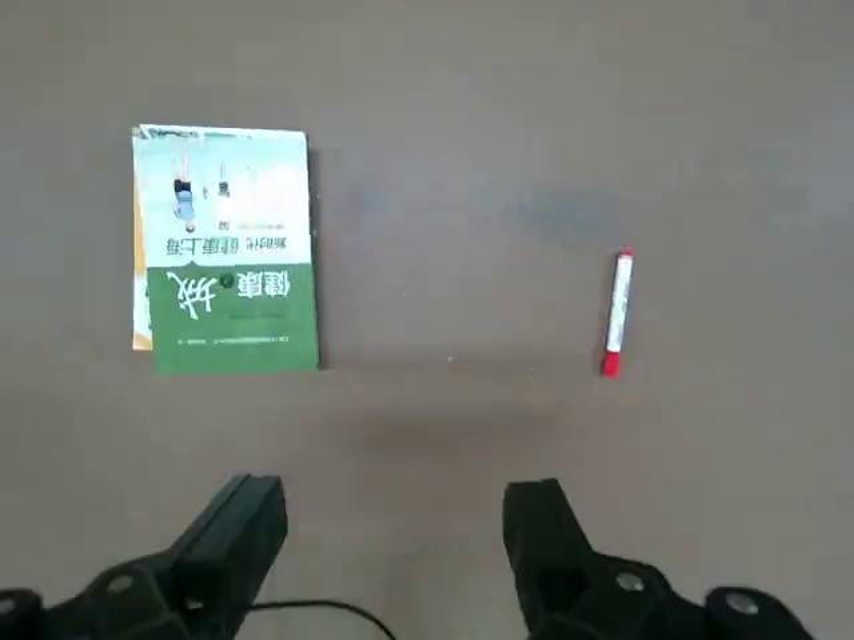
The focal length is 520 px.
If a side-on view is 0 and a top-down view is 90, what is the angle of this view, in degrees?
83 degrees
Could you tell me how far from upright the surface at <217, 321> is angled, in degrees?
89 degrees
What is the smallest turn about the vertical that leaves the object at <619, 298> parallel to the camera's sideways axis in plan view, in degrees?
85 degrees
